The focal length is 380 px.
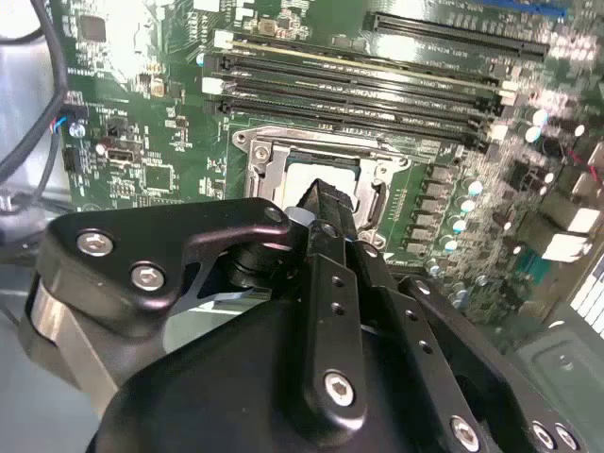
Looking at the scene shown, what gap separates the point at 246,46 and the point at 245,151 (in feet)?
0.179

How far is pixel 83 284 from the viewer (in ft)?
0.217

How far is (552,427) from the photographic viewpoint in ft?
0.276

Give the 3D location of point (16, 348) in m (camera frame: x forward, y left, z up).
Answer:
(0.230, 0.177, -0.078)

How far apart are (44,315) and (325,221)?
0.285 feet

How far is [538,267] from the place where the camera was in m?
0.253

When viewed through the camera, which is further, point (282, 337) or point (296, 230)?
point (296, 230)

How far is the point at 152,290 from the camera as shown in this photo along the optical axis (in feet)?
0.227

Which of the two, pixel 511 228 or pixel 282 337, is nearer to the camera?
pixel 282 337

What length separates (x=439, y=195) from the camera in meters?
0.230

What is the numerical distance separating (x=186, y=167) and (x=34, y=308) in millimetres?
151

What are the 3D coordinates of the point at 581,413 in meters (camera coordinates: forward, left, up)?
(0.194, -0.147, -0.100)

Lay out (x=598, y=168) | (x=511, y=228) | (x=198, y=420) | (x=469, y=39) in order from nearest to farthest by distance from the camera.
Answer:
(x=198, y=420)
(x=469, y=39)
(x=598, y=168)
(x=511, y=228)

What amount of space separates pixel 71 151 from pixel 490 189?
249mm

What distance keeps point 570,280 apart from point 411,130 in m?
0.143

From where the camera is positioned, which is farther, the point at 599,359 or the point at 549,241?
the point at 549,241

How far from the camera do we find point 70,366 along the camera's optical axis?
7.1cm

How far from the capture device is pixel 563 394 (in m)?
0.205

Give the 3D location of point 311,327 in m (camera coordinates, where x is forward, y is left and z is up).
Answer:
(0.075, -0.002, -0.021)

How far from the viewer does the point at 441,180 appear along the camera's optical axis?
0.741ft

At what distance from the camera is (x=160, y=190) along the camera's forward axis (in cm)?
22.3

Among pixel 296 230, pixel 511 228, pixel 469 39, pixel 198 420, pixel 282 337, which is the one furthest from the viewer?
pixel 511 228
